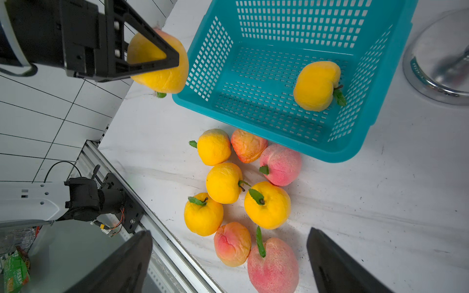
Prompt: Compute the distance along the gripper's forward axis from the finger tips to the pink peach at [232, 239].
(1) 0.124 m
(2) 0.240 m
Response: 1

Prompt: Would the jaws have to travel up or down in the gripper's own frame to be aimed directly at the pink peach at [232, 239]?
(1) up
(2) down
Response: 2

